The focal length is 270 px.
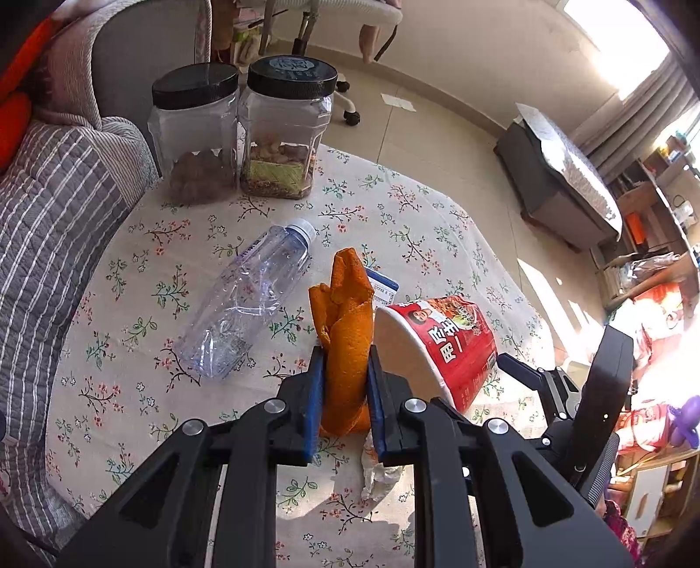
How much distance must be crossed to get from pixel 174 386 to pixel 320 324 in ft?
0.62

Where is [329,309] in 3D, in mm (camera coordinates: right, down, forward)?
(-7, 8, 115)

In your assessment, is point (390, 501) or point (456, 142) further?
point (456, 142)

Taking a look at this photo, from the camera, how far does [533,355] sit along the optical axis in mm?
328

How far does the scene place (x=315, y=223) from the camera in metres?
0.31

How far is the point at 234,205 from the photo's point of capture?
295 millimetres

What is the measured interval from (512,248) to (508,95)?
3.550ft

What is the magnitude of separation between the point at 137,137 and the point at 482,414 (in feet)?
1.76

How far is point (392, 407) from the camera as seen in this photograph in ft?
0.26

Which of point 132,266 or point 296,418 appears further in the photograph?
point 132,266

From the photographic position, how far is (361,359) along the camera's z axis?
0.337 ft

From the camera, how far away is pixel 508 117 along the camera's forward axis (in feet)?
3.92

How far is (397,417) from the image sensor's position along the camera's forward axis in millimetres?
76

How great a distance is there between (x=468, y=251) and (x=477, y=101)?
1.48m

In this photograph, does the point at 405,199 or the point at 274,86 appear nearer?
the point at 274,86

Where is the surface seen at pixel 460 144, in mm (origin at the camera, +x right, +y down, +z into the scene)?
(551, -695, 1076)

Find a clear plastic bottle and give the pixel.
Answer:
(250, 302)

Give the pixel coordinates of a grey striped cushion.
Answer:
[53,227]

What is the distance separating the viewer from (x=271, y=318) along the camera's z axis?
25.9cm
